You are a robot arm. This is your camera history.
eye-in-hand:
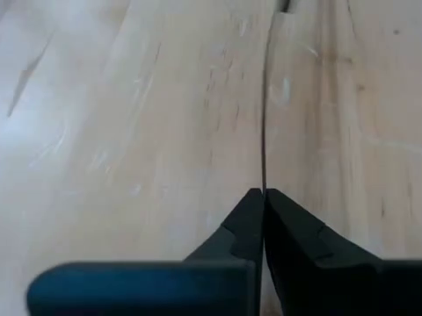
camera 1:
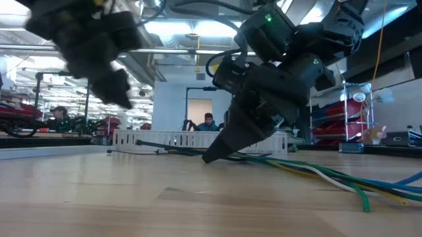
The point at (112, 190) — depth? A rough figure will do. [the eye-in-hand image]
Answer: 13 cm.
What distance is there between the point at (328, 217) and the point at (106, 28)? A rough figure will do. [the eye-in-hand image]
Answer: 16 cm.
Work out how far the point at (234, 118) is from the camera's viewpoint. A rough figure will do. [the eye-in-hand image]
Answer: 13 cm.
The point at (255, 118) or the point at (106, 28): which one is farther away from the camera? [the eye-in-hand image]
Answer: The point at (106, 28).
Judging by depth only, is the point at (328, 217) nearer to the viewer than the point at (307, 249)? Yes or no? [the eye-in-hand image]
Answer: No.
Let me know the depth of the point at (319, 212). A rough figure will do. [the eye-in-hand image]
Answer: 10 cm.
